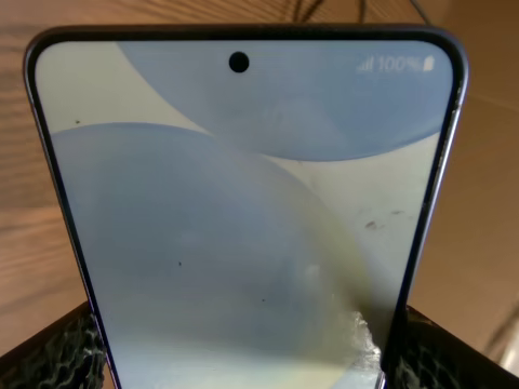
Query: Distance, please: fingertips to the phone at (x=247, y=141).
A: 2.5 centimetres
B: 24.9 centimetres
C: 11.6 centimetres
D: 5.4 centimetres
Result: D
